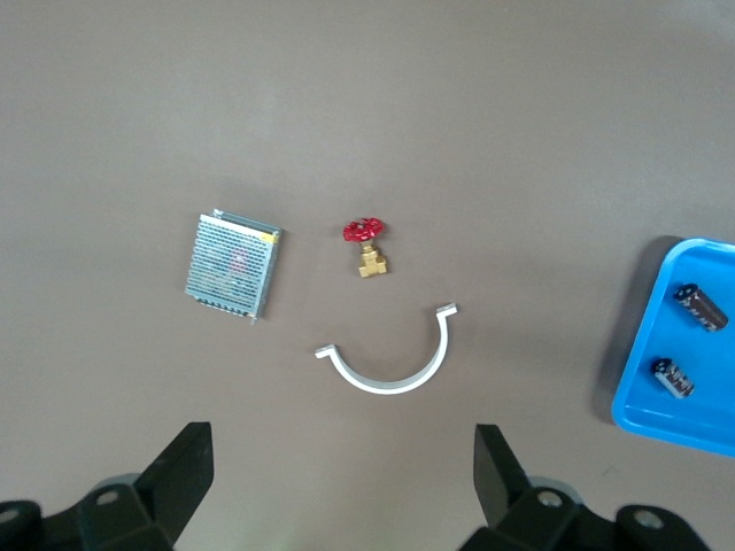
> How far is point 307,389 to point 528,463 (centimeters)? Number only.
33.6
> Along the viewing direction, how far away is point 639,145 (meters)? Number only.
0.546
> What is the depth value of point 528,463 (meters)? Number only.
0.636
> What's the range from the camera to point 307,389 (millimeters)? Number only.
644
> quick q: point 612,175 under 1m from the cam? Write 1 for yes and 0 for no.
1
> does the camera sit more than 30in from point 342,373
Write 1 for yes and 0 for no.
0
